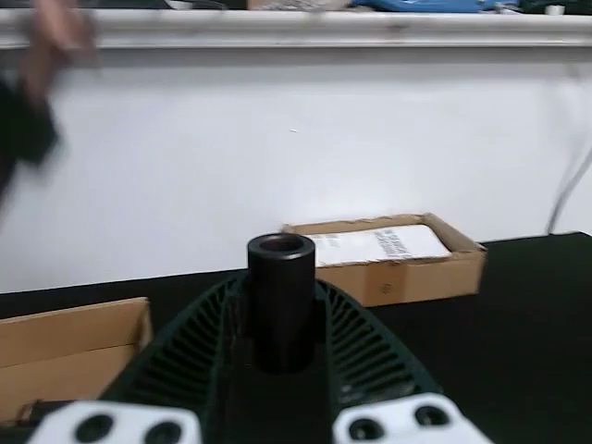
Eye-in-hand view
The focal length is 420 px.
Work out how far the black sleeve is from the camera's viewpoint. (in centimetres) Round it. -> 11 cm
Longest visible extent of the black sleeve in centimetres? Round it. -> 4 cm
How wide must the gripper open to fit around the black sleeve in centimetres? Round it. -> 2 cm
